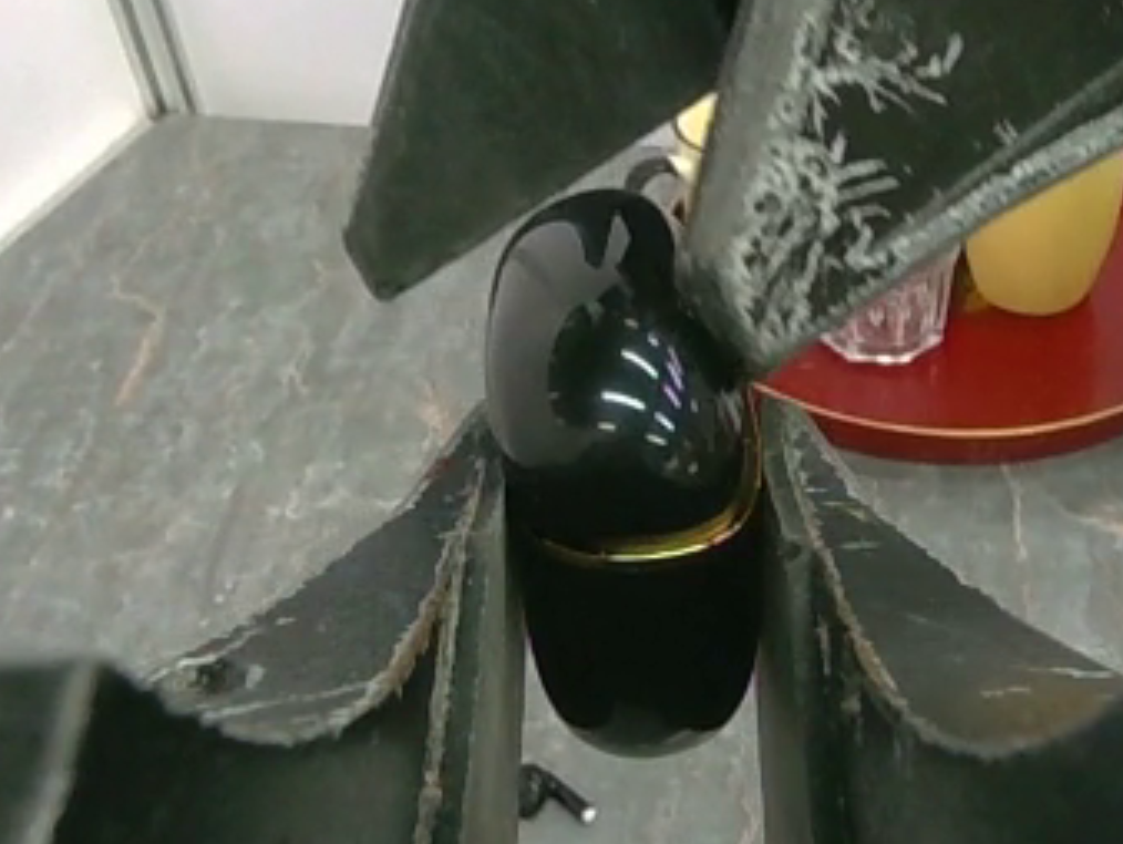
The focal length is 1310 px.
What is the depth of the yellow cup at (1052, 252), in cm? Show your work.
Actual span ~ 7.6 cm
Endpoints: (982, 292), (1121, 213)
Span in the image = sqrt((1121 - 982)**2 + (292 - 213)**2) = 160 px
Distance = focal length * actual span / span in the image = 1310 * 7.6 / 160 = 62.2 cm
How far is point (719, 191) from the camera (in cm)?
11.1
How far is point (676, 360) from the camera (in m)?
0.123
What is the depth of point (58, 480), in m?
0.621
